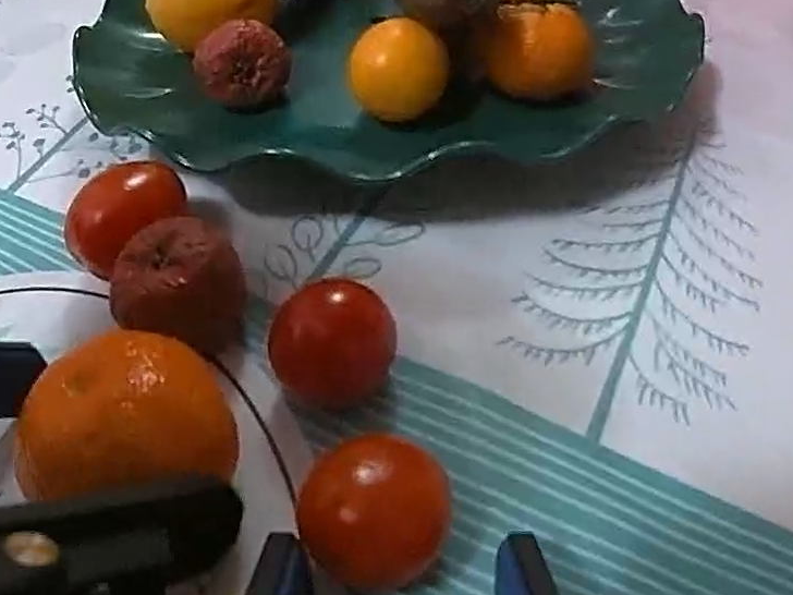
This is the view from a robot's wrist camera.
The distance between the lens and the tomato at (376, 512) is 112 millimetres.
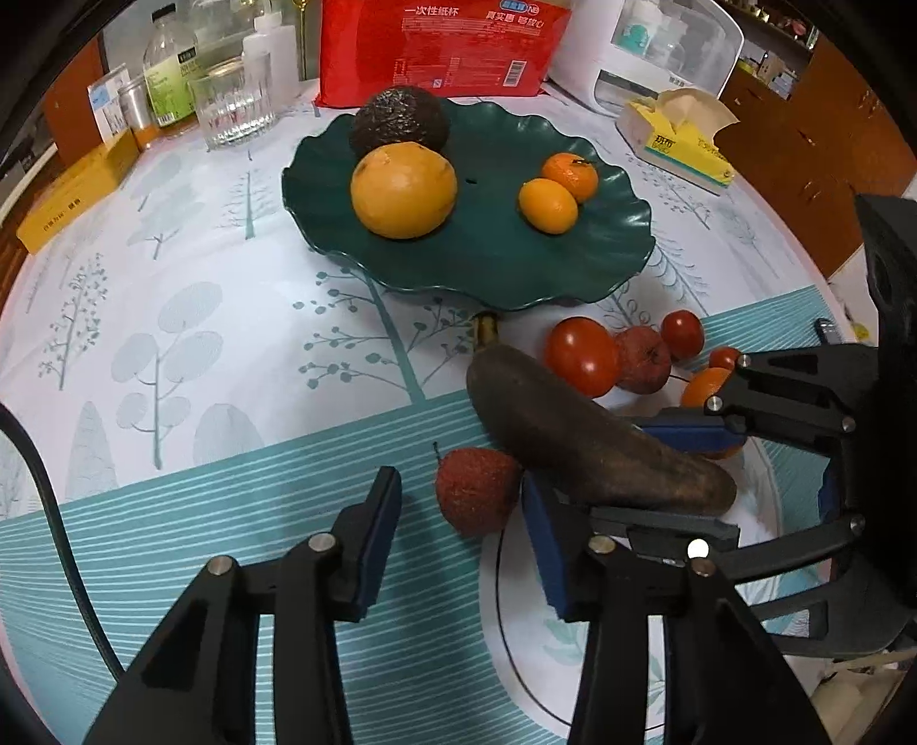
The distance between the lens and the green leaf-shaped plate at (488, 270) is 169 millimetres.
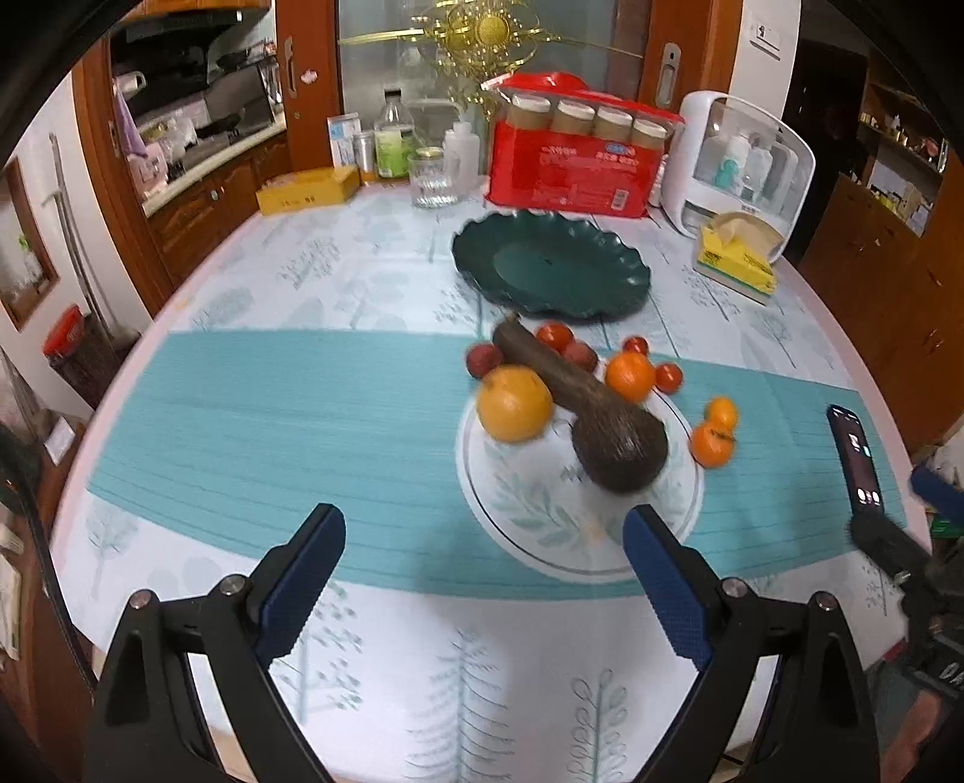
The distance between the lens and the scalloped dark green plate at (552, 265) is 419 millimetres.
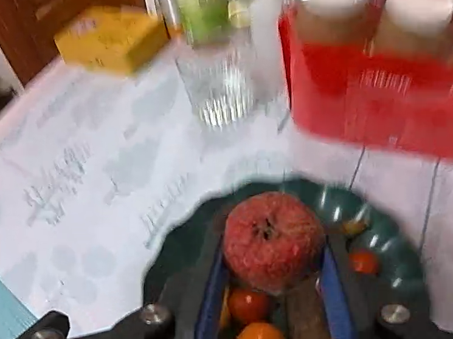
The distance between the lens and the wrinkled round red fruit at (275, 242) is 104 millimetres.
